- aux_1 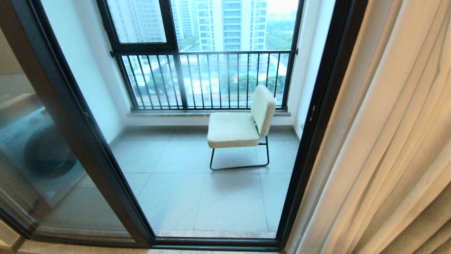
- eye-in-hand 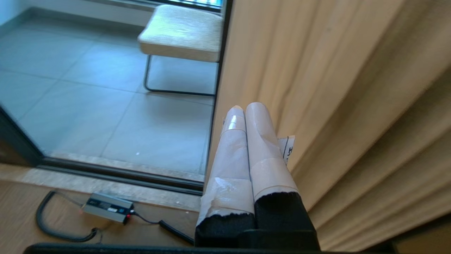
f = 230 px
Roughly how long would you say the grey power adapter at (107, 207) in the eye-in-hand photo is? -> 23.5 cm
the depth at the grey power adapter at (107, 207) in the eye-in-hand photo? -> 112.4 cm
